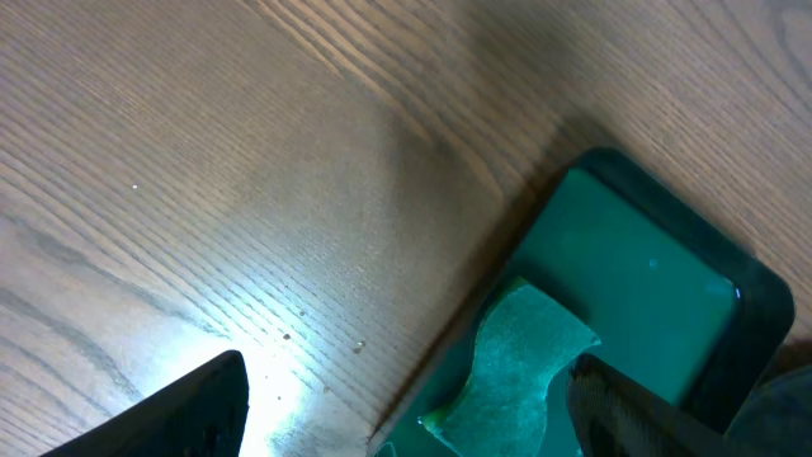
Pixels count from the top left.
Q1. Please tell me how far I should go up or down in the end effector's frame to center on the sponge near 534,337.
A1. 10.4 cm down

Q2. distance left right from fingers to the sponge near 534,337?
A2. 8.0 cm to the right

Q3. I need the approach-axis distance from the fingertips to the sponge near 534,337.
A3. 13.3 cm

